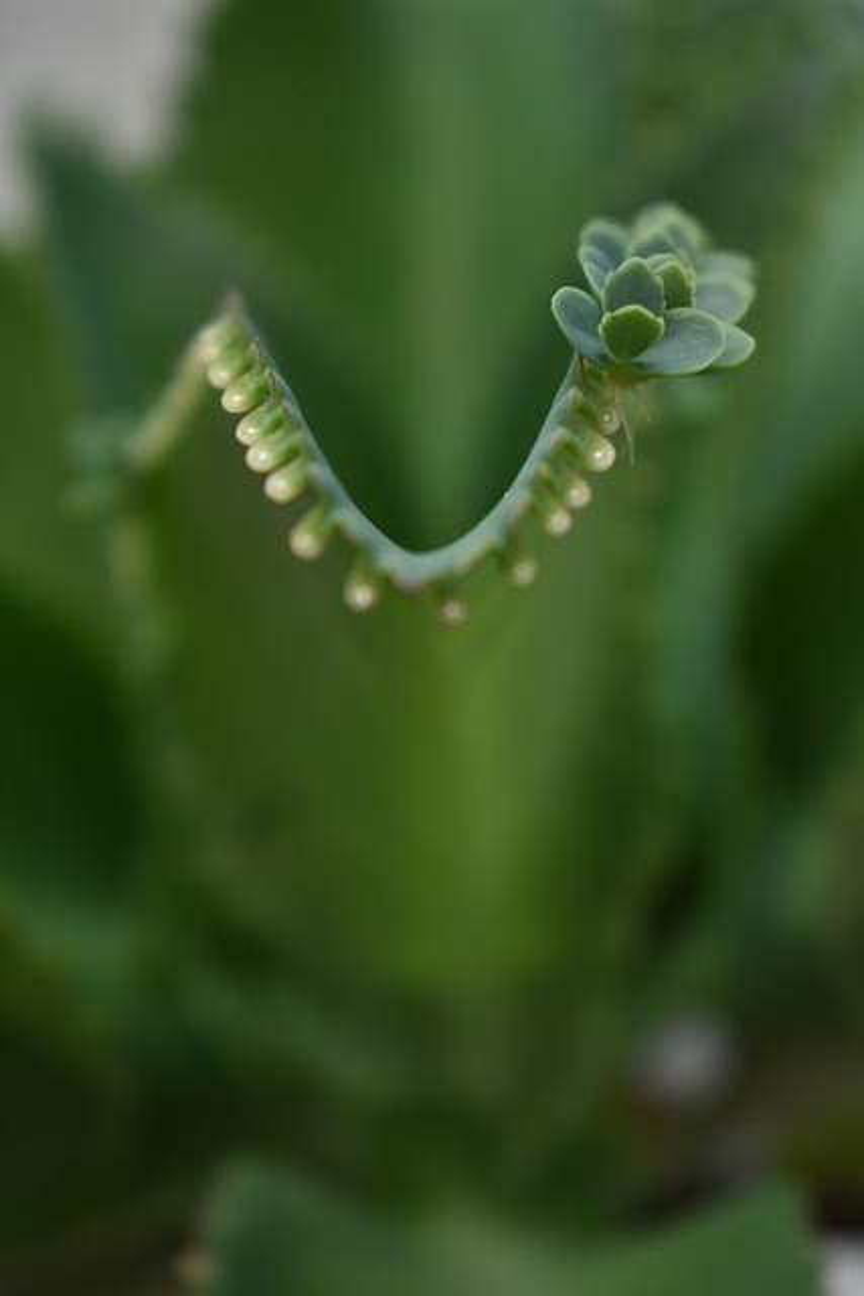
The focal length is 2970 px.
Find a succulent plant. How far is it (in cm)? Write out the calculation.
Location: (656, 298)
Edges: (561, 288), (745, 310)
Size in the image = √((745 − 561)² + (310 − 288)²) = 185 px
Physical size ≈ 1.2 cm
Depth = focal length × physical size ÷ size in the image = 2970 × 1.2 ÷ 185 = 19.3 cm
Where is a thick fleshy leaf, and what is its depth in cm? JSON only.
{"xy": [684, 345], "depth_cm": 19.8}
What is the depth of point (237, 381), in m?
0.193
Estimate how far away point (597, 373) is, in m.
0.198
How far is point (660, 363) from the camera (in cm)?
19.6
